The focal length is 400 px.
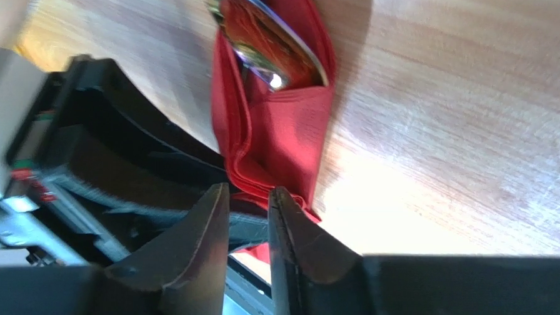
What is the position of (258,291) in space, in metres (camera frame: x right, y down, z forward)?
(-0.024, 0.139, 0.423)

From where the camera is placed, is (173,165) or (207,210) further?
(173,165)

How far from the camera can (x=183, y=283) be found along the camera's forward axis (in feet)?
0.208

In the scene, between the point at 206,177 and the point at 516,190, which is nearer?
the point at 516,190

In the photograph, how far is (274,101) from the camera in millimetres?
155

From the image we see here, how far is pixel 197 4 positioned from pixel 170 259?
0.115 m

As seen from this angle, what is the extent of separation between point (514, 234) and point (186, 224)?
107mm

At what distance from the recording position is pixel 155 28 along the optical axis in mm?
193

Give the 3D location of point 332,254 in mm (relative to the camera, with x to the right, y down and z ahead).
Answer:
(10, 20, 83)

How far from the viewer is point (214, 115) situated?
0.610ft

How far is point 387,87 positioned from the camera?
0.421 feet

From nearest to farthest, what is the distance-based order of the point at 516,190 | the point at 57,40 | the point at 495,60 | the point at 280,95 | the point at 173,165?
the point at 495,60, the point at 516,190, the point at 280,95, the point at 173,165, the point at 57,40

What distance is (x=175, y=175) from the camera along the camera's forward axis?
18.6 centimetres

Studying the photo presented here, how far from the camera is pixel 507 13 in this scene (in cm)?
9.2

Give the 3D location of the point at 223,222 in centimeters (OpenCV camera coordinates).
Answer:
(-1.9, 2.1, 13.2)

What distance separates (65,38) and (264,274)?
0.849 ft

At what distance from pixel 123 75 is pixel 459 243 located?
153mm

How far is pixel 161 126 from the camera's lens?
0.180 metres

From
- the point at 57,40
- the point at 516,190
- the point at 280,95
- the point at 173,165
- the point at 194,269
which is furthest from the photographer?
the point at 57,40

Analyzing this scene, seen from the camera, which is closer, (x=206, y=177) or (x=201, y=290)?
(x=201, y=290)

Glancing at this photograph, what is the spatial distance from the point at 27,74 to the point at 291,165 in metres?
0.114

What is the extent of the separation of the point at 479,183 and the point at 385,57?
51 mm

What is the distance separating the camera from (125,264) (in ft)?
0.247
